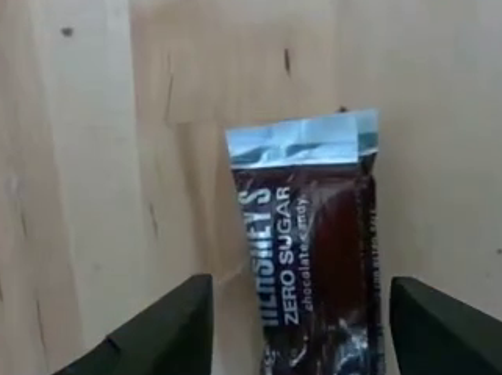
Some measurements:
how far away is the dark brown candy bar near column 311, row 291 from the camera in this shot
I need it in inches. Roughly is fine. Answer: Its depth is about 4 inches.
